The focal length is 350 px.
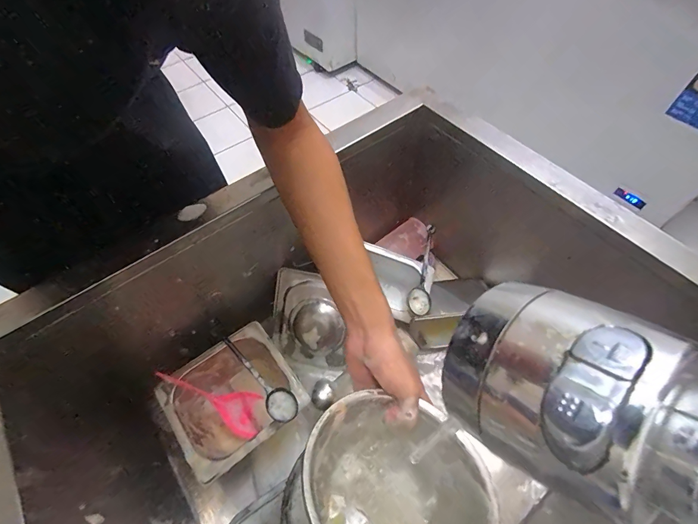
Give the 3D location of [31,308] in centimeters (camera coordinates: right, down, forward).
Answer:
(-35.9, 5.2, 39.5)

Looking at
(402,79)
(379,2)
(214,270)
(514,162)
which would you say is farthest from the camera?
(402,79)

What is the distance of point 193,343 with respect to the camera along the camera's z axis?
0.56 metres

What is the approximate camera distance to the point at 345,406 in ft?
1.18

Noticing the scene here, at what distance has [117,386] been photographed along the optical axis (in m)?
0.46

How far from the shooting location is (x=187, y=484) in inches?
21.41

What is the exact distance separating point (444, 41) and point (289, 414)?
6.483 feet

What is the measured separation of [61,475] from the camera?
0.33 m

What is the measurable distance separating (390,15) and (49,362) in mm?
2184

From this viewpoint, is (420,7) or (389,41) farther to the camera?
(389,41)

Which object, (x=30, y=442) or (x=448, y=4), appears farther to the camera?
(x=448, y=4)

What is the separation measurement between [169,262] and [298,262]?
0.19 m

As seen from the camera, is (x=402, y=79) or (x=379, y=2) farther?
(x=402, y=79)

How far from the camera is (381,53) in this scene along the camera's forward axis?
2060mm

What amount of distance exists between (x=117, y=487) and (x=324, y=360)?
322mm

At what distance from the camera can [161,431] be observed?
576mm

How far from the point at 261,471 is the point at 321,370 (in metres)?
0.18

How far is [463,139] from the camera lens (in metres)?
0.51

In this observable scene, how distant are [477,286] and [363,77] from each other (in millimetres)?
1943

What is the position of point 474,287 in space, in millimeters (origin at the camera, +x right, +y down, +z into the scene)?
(223, 46, 617)

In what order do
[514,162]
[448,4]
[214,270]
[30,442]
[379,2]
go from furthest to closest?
[379,2]
[448,4]
[214,270]
[514,162]
[30,442]

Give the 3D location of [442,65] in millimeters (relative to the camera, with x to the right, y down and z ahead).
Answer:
(508, -1066, 1888)

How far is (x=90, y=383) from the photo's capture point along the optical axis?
428 millimetres
